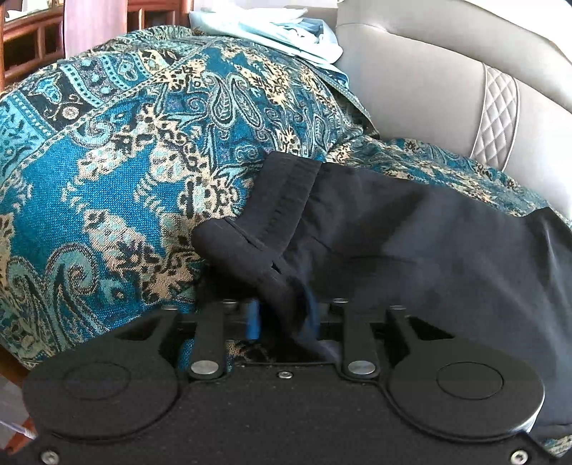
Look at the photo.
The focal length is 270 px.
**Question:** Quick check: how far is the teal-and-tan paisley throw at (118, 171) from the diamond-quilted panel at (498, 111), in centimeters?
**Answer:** The distance is about 58.6 cm.

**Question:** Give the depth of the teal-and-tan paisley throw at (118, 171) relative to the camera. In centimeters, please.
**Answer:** 13.5 cm or so.

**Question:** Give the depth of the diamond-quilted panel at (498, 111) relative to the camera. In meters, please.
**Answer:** Approximately 0.353 m.

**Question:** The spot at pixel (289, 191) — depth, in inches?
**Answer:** 8.1 in.

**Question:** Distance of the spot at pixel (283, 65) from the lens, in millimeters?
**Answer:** 348 mm or so.

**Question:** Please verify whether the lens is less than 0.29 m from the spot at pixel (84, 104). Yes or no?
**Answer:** Yes

